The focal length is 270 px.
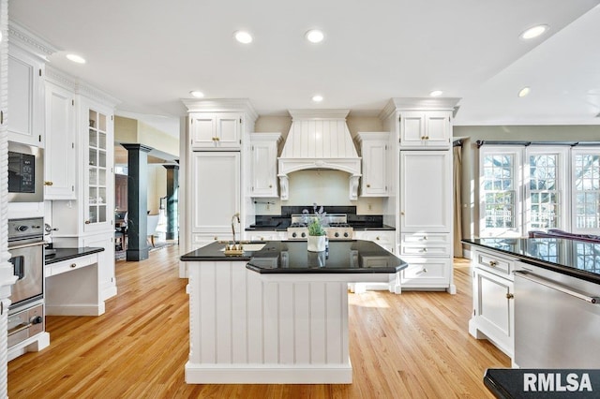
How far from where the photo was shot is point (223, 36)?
241 cm

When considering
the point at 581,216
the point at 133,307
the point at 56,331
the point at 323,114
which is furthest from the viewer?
the point at 581,216

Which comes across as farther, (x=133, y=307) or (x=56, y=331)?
(x=133, y=307)

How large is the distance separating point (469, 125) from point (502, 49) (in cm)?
358

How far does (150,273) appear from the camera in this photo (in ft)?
16.2

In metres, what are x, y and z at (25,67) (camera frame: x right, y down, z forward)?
(-2.39, -1.15, 2.36)

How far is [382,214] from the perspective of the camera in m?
4.66

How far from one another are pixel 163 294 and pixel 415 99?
14.8ft

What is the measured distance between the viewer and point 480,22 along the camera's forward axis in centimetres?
219

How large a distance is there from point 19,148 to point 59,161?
2.78 ft

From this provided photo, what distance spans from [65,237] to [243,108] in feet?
9.03

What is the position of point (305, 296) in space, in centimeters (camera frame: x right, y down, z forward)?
(4, 70, 195)

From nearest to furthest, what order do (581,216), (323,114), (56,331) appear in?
1. (56,331)
2. (323,114)
3. (581,216)

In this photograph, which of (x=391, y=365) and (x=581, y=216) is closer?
(x=391, y=365)

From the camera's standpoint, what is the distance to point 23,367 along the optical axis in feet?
7.20

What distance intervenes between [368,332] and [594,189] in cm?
647

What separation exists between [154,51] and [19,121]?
4.20ft

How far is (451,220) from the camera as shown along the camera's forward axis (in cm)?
387

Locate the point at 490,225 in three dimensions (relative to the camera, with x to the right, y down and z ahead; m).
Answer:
(4.01, 0.54, 5.69)

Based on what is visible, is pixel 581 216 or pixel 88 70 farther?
pixel 581 216

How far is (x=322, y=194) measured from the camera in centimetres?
469

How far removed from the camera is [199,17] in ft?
7.05

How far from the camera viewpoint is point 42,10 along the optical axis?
208 centimetres
